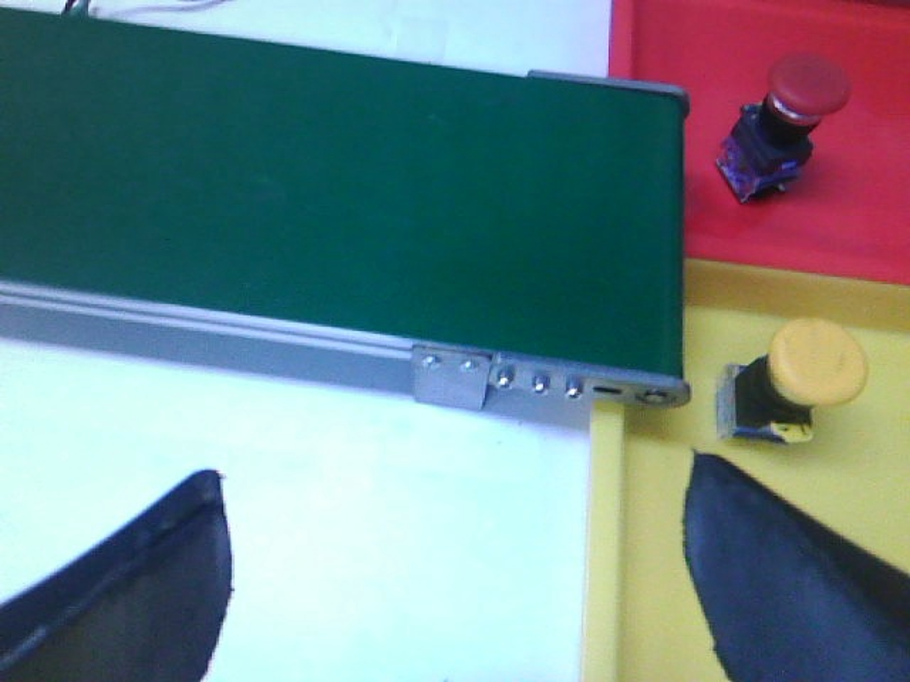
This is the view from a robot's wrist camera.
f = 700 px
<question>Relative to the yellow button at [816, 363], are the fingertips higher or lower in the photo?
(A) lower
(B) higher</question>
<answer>(A)</answer>
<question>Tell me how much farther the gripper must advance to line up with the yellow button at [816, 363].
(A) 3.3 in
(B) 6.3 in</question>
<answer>(B)</answer>
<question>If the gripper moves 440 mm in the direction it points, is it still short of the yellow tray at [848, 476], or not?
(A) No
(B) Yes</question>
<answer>(A)</answer>
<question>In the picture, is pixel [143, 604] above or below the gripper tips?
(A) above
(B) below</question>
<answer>(B)</answer>
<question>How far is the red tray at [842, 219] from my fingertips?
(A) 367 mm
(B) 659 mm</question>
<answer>(A)</answer>
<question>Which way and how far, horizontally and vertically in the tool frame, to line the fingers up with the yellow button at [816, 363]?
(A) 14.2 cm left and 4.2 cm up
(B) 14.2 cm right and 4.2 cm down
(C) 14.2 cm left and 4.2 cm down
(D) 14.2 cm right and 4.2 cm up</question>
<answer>(B)</answer>
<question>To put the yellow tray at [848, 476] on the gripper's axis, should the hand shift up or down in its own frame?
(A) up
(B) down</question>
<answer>(B)</answer>
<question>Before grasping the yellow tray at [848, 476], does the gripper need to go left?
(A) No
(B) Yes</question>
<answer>(A)</answer>
